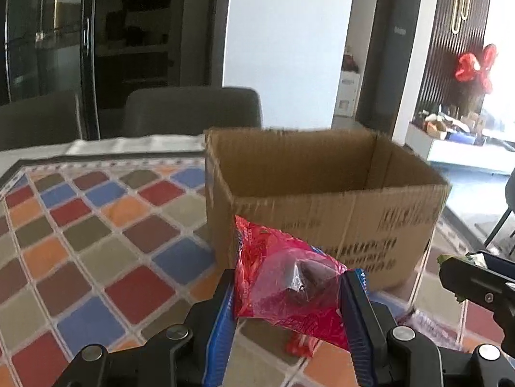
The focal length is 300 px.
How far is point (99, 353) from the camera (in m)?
0.062
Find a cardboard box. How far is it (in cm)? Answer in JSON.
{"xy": [347, 182], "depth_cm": 40.9}
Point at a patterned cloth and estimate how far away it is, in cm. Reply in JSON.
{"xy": [80, 252], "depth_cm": 32.3}
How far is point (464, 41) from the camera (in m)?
2.072
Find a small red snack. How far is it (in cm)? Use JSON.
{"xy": [286, 282], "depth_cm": 11.1}
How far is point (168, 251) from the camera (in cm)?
35.9
